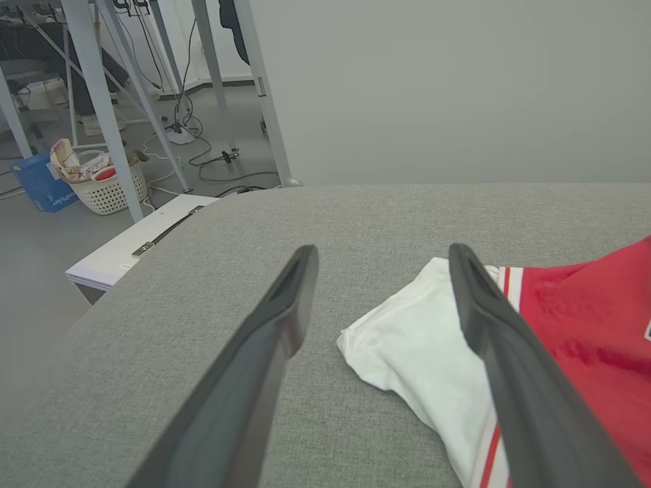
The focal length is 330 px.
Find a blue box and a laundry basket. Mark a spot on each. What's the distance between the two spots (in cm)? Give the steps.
Blue box: at (52, 195), depth ≈ 120.4 cm
Laundry basket: at (100, 194), depth ≈ 113.5 cm
Difference across the image ≈ 25.5 cm
Depth difference = 120.4 − 113.5 = 6.9 cm
Straight-line distance = √(difference across the image² + depth difference²) = √(25.5² + 6.9²) = 26.4 cm
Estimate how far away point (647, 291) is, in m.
0.217
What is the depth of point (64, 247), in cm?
103.8
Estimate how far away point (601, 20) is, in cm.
45.9
